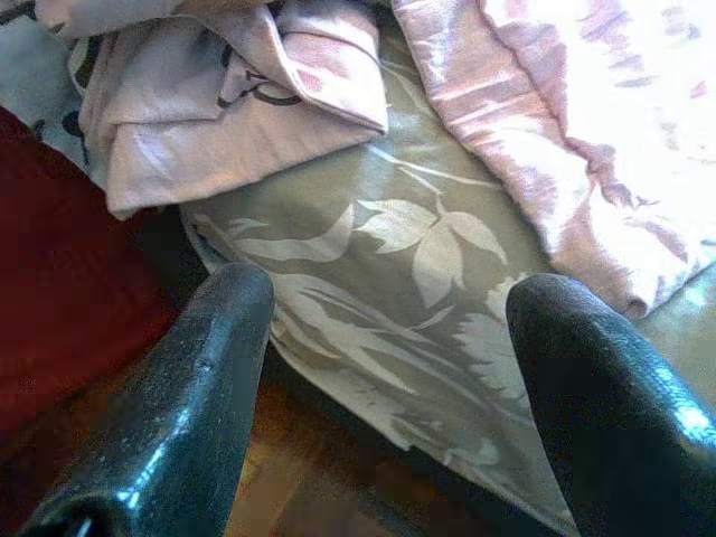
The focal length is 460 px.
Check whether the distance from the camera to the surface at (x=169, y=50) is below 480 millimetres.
Yes
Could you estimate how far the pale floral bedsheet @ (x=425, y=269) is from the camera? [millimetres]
262 millimetres or so.
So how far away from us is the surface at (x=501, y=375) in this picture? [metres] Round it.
Around 0.28 metres.
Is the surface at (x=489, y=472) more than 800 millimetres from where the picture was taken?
No
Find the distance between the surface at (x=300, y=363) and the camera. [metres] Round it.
I'd estimate 0.40 metres.
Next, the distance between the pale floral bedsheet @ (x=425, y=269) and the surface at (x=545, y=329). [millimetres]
It's about 177 millimetres.
